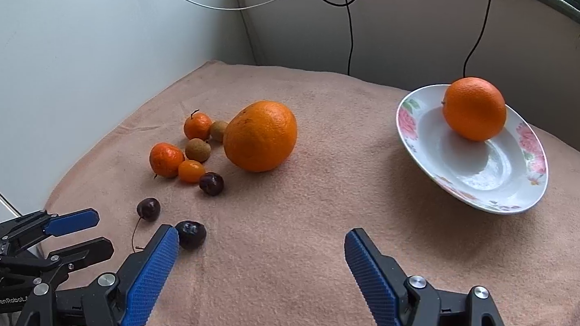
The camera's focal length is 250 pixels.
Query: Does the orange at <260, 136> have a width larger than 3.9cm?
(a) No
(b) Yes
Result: (b)
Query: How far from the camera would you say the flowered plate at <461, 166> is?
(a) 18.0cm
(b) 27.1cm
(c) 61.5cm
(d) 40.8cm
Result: (a)
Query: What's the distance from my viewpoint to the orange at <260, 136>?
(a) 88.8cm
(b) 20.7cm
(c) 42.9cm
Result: (b)
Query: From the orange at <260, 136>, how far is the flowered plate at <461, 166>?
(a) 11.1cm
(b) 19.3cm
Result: (b)
